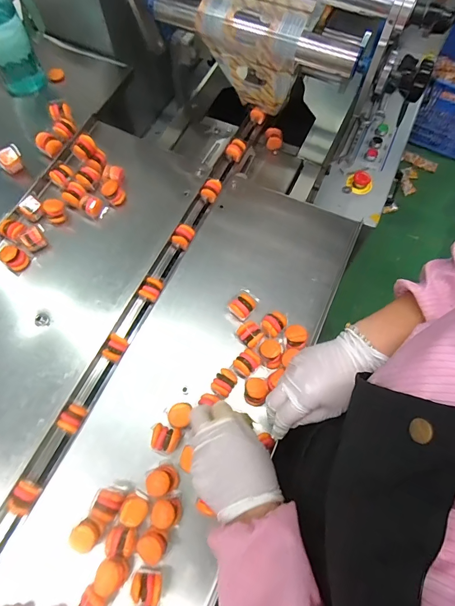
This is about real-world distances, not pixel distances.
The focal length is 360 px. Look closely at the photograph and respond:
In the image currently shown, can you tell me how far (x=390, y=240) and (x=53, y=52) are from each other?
1.23 metres

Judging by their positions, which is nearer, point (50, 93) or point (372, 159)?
point (50, 93)

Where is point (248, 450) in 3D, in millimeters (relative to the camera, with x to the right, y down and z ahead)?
(20, 147, 360)

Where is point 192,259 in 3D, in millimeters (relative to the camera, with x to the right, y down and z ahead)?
(-53, -66, 550)

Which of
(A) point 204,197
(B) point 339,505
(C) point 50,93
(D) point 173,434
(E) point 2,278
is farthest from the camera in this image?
(C) point 50,93

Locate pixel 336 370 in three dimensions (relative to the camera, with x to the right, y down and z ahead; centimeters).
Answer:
(11.3, 7.0, 37.6)

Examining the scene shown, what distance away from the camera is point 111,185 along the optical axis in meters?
0.57

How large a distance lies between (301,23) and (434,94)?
1.31 m

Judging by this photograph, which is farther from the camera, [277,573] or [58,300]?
[58,300]

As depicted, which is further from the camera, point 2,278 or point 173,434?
point 2,278

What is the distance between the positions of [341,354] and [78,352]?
1.135 feet

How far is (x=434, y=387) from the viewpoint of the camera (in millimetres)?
238

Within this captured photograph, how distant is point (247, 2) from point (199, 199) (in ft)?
0.91

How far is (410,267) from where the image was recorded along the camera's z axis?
4.584ft

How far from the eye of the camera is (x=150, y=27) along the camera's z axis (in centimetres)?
57.4

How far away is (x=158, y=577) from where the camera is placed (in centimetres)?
38.6

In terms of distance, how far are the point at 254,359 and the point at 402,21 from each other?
41.6cm

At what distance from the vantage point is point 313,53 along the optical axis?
1.578 feet

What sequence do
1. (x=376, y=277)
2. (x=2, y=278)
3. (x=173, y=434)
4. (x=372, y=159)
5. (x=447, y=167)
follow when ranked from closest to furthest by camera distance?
(x=173, y=434) → (x=2, y=278) → (x=372, y=159) → (x=376, y=277) → (x=447, y=167)

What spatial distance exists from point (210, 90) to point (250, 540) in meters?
0.81

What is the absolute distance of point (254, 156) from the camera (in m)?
0.64

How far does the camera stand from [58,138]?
0.59 m

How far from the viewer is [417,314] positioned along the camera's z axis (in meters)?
0.38
